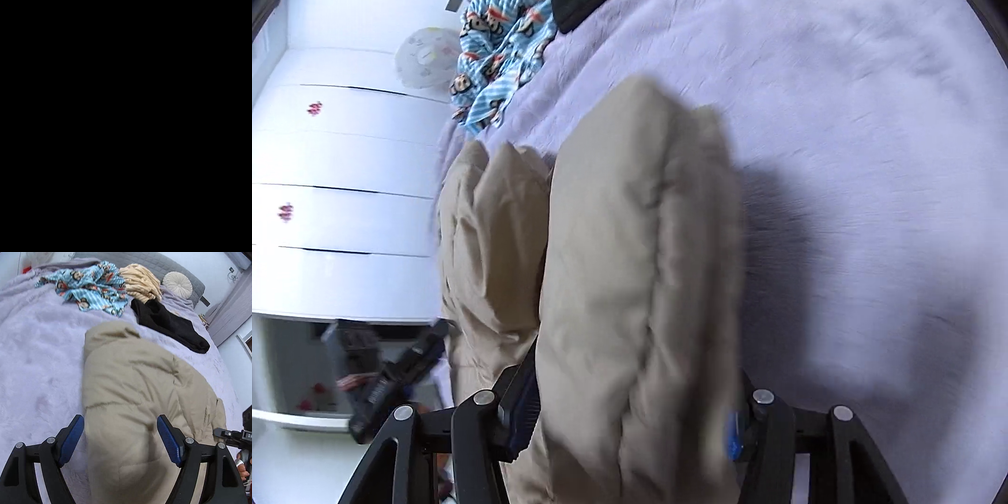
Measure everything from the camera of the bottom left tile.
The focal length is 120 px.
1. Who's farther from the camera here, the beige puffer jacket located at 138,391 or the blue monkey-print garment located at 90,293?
the blue monkey-print garment
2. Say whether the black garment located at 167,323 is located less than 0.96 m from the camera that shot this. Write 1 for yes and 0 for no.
1
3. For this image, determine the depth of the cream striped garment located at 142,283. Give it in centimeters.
About 61.0 cm.
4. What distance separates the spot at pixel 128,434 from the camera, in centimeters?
It's 12.3 cm away.
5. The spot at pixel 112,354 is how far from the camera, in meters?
Somewhere near 0.165 m.
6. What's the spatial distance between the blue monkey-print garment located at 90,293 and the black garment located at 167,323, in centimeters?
Around 34.7 cm, point to point.
